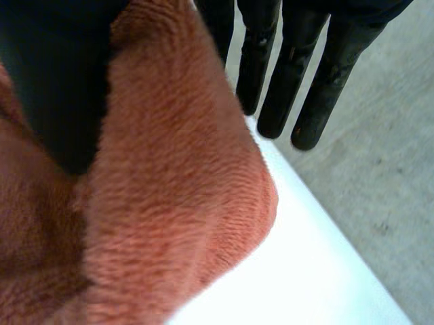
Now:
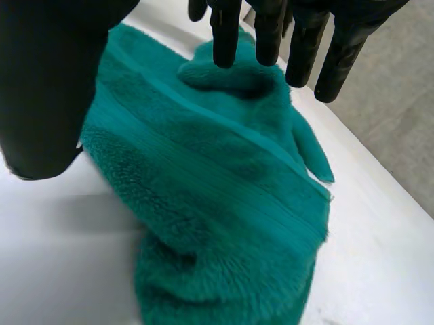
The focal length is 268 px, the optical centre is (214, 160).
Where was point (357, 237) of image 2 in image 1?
[306, 299]
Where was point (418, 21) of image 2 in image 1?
hidden
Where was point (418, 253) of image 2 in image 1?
[355, 300]
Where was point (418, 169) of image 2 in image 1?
[344, 200]
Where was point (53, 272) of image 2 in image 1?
out of view
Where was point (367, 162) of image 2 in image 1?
[302, 193]
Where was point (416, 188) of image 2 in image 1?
[342, 219]
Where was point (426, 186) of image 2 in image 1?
[351, 217]
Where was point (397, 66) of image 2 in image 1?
hidden
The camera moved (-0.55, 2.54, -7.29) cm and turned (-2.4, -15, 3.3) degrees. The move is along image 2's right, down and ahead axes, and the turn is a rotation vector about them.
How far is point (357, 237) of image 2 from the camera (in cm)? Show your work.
In image 1: (306, 299)
Lens distortion: small
With the camera's turn undone = (306, 299) rotated by (2.4, 15, -3.3) degrees = (400, 295)
Parallax in y = 295 - 237 = 58 px
Pixels from centre = 295 - 160 = 135 px
Depth = (focal length * move down - pixels from centre * move ahead) / parallax = (268 * 2.54 - 135 * (-7.29)) / 58 = (680.72 - (-984.15)) / 58 = 1664.87 / 58 = 28.7 cm
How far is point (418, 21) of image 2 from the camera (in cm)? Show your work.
In image 1: hidden, so can't triangulate
Estimated depth ~ 56.6 cm
